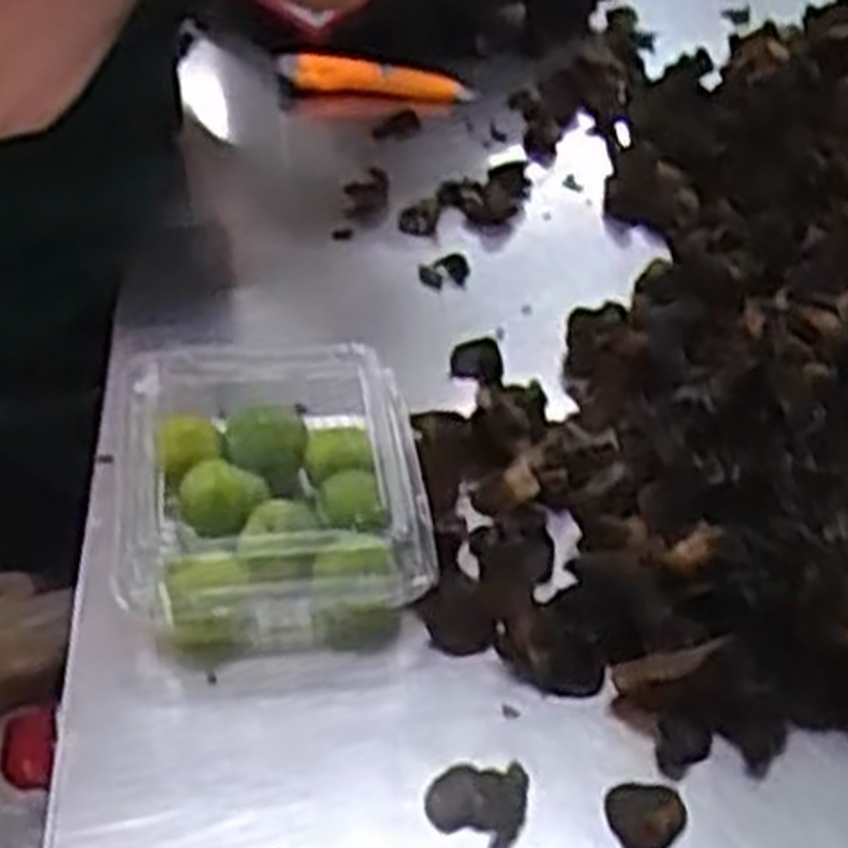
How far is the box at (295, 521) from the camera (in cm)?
66.5
